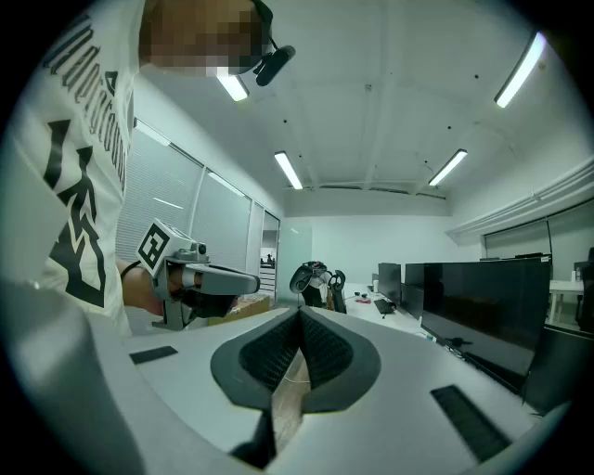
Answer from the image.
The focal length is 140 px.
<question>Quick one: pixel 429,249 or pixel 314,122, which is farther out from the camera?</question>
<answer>pixel 429,249</answer>
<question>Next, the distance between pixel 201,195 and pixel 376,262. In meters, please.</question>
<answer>3.90m</answer>
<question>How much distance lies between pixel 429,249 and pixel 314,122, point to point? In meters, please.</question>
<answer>4.16m</answer>
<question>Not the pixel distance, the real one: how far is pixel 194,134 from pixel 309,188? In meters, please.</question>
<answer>3.46m</answer>
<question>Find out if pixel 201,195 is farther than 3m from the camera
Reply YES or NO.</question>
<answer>NO</answer>
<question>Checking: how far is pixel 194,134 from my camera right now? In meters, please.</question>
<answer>1.36m</answer>
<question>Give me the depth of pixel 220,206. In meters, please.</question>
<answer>1.92m</answer>
